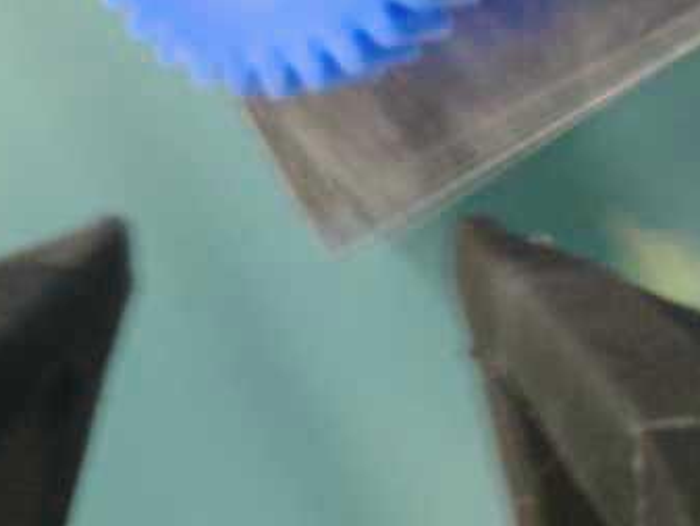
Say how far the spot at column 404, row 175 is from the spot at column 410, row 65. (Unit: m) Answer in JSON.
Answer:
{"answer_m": 0.02}
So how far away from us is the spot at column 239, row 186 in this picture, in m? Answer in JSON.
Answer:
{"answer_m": 0.27}
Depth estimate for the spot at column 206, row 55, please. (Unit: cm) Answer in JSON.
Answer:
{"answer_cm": 19}
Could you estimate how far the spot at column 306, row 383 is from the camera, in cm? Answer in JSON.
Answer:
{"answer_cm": 28}
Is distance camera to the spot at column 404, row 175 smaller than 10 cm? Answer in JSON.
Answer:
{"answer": false}
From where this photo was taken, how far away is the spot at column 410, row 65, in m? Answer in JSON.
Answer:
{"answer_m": 0.23}
